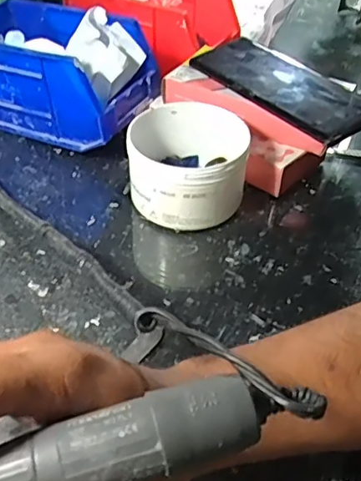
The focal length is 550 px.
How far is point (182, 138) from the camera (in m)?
0.40
